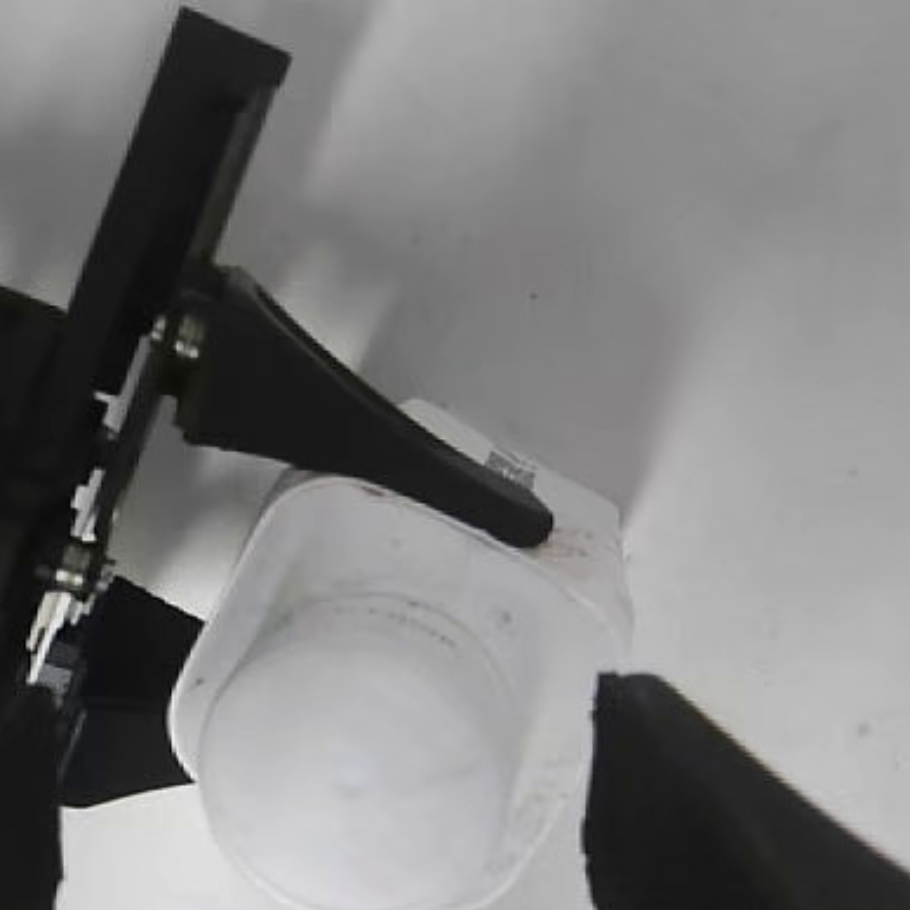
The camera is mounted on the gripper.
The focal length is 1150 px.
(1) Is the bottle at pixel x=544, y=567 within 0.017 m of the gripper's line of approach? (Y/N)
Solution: N
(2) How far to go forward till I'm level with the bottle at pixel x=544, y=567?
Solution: Around 45 mm to go.
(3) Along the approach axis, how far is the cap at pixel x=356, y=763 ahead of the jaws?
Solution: 14 mm along the approach axis.
